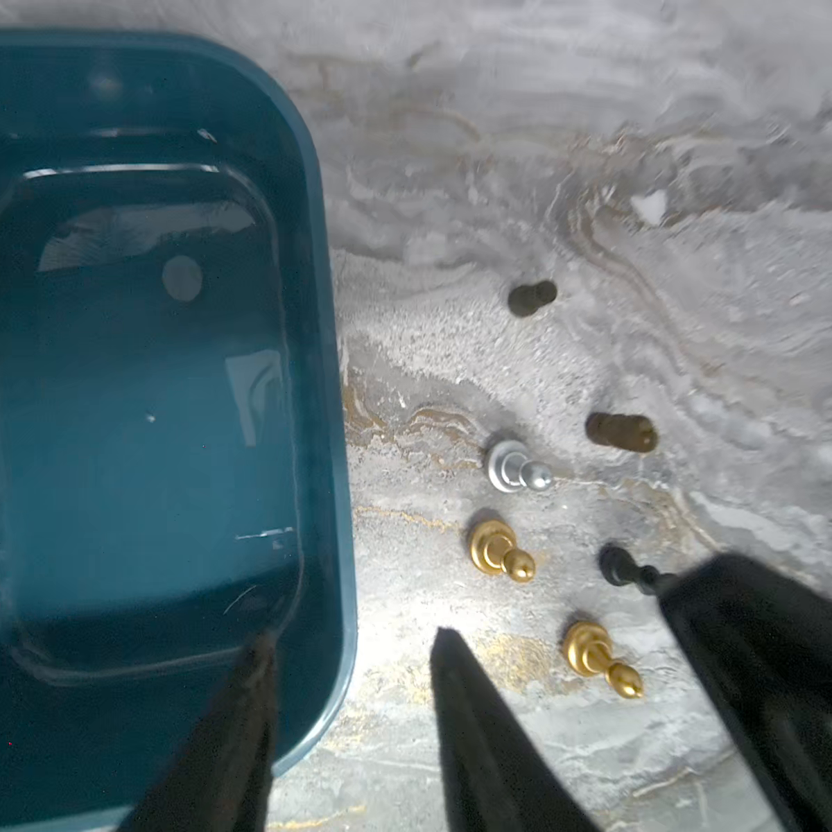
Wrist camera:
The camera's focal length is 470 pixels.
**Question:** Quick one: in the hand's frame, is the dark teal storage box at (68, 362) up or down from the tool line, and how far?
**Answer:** About 0.6 cm up.

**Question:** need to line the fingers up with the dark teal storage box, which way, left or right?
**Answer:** I'd say left.

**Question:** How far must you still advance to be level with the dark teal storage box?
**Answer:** I'd say 13.0 cm.

